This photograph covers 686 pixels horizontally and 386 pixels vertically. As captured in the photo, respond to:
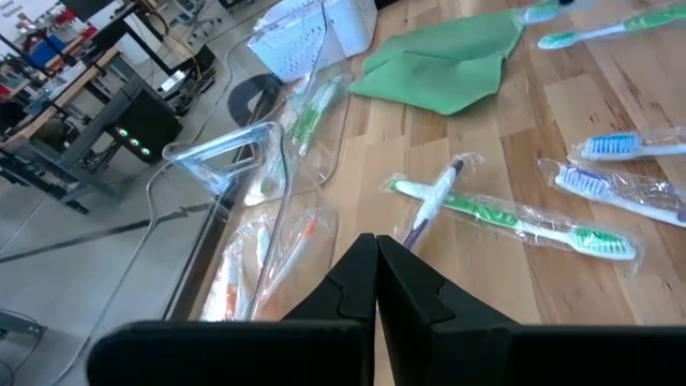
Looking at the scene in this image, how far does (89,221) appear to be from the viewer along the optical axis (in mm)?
3059

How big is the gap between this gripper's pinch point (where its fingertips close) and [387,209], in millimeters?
203

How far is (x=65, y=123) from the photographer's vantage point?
9.328ft

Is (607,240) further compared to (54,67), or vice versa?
(54,67)

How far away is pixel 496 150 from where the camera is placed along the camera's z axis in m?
0.292

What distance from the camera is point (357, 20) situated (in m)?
0.497

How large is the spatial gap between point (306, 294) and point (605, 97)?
0.289 m

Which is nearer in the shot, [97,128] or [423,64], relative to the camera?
[423,64]

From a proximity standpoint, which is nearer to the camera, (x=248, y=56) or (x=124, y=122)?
(x=248, y=56)

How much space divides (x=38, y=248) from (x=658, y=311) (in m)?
4.365

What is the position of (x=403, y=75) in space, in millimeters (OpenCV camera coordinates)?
(67, -137, 396)

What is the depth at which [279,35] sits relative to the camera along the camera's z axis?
51.6 centimetres

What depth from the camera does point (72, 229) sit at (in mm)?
3124

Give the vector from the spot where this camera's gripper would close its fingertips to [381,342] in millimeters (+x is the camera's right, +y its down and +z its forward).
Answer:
(15, 82, 128)

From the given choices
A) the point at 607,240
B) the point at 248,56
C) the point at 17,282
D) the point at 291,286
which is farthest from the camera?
the point at 17,282

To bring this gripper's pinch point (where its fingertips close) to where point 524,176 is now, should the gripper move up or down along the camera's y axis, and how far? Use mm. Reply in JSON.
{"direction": "up", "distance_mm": 34}

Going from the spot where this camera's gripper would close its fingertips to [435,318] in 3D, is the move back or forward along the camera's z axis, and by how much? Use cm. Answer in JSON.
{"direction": "back", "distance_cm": 5.0}

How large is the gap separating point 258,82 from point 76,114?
3.203 meters

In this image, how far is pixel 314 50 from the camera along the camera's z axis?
52.9 cm

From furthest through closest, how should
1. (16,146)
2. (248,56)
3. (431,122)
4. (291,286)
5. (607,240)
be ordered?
1. (16,146)
2. (248,56)
3. (431,122)
4. (291,286)
5. (607,240)

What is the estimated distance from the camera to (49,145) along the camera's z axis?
2700 mm

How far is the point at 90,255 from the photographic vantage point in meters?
2.613

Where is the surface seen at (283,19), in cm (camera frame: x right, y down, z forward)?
(-10.2, -29.1, 57.1)

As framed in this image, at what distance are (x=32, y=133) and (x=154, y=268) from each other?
1602mm

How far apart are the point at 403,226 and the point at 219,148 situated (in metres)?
0.185

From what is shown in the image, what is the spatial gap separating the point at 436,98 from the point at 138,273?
227.4 cm

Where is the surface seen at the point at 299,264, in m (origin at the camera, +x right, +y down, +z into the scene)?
(-0.040, 0.061, 0.307)
